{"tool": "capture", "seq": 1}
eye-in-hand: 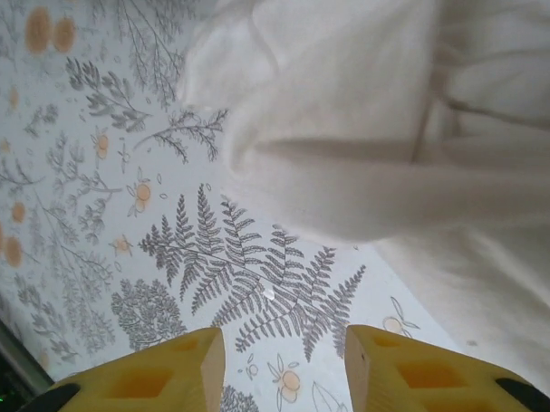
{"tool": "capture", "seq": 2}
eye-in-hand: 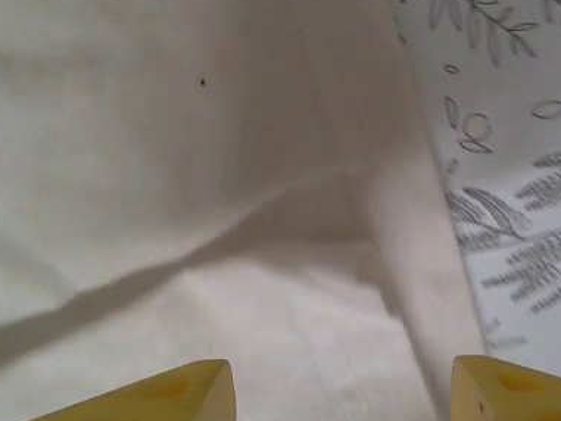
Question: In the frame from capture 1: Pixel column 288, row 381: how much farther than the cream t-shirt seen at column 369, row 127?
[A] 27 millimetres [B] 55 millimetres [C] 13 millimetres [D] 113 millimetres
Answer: [A] 27 millimetres

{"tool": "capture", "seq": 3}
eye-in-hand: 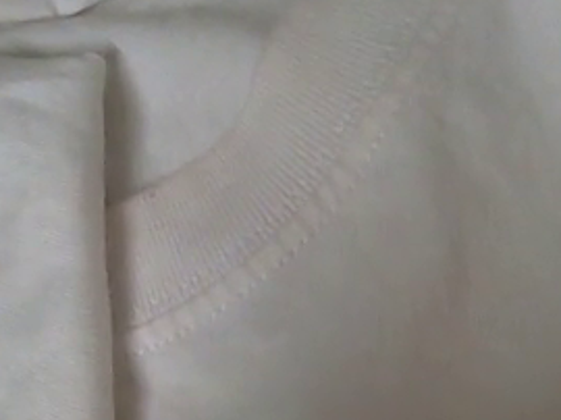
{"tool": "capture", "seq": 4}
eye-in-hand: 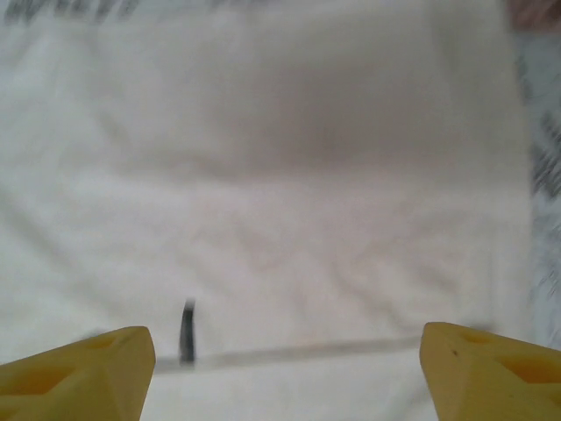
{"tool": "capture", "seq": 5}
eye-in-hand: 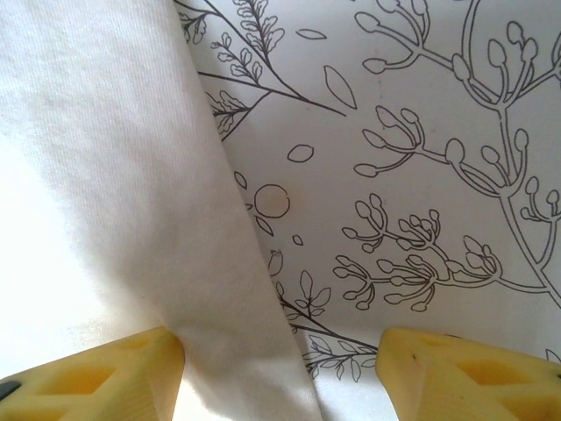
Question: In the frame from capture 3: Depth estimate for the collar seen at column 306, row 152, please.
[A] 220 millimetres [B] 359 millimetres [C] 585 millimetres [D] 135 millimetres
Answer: [D] 135 millimetres

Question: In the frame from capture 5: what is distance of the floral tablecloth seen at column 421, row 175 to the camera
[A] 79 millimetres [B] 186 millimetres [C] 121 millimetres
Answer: [A] 79 millimetres

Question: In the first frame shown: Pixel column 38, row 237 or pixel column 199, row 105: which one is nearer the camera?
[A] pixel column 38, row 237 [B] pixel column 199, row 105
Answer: [B] pixel column 199, row 105

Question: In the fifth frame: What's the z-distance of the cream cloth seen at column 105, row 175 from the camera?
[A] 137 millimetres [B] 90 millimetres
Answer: [B] 90 millimetres

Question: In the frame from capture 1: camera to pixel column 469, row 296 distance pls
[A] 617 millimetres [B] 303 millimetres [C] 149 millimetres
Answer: [C] 149 millimetres

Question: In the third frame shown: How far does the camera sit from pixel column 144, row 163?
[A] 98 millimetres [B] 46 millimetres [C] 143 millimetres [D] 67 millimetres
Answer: [C] 143 millimetres

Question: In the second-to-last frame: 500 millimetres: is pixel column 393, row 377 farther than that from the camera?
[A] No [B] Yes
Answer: [A] No

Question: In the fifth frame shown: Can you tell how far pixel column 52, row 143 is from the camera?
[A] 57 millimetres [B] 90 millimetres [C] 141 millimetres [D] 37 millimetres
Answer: [B] 90 millimetres

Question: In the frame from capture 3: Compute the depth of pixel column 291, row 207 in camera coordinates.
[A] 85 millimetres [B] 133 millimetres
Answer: [B] 133 millimetres

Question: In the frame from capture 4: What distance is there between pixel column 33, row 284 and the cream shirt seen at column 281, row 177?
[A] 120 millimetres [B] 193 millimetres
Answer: [B] 193 millimetres

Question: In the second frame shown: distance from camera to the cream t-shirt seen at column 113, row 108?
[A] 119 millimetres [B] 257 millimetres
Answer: [A] 119 millimetres

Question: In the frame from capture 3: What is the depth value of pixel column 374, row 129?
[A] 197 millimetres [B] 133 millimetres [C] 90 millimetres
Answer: [B] 133 millimetres

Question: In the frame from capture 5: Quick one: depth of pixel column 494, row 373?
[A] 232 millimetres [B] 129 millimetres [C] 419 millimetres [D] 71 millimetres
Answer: [D] 71 millimetres

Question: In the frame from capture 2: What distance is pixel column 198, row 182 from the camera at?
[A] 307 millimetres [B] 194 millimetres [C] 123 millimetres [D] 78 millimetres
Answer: [C] 123 millimetres

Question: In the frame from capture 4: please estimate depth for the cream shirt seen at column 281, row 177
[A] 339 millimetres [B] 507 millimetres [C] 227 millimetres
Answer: [C] 227 millimetres

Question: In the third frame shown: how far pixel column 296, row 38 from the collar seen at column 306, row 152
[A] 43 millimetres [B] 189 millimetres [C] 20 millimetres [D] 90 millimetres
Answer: [C] 20 millimetres

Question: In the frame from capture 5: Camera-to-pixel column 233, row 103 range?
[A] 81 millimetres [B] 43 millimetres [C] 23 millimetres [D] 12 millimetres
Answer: [A] 81 millimetres

